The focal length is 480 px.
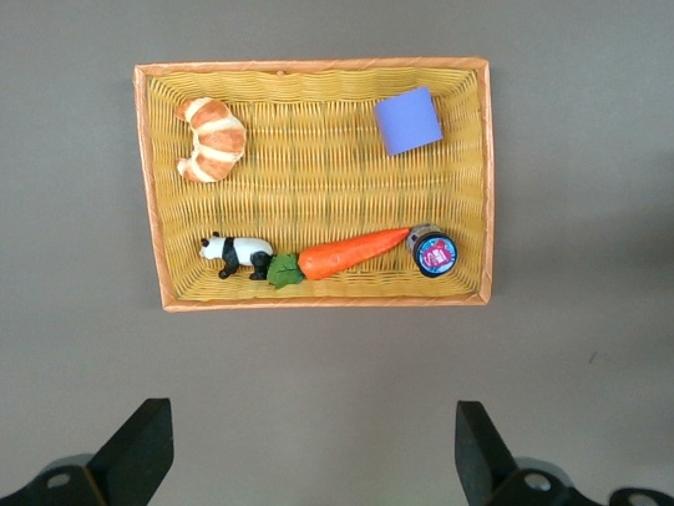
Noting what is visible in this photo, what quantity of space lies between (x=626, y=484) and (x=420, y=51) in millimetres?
674

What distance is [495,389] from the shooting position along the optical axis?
668 mm

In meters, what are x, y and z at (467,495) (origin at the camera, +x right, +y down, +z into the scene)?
(0.037, 0.068, 0.134)

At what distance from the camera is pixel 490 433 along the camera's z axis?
127 mm

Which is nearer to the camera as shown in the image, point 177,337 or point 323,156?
point 323,156

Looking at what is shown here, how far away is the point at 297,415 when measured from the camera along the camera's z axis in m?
0.677

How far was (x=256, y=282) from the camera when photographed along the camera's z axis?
0.609m

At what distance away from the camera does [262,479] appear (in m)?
0.696

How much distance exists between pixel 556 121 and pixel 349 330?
0.378 meters

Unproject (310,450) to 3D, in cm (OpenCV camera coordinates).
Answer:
(-3.7, 28.0, 68.7)

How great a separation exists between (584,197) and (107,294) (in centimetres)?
63.9

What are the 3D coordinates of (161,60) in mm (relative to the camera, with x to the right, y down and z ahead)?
(-215, -236, 588)

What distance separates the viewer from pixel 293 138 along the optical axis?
60.3 cm

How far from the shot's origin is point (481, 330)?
0.651 meters

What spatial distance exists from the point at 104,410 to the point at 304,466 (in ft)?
0.958

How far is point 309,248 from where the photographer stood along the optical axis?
610mm

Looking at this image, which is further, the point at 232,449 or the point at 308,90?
the point at 232,449

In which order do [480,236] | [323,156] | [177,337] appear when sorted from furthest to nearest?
[177,337] > [323,156] > [480,236]

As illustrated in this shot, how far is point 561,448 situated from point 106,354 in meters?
0.651

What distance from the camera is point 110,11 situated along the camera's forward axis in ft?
1.896

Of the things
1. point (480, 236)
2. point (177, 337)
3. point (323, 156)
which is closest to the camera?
point (480, 236)

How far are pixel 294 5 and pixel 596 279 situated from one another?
0.522 m
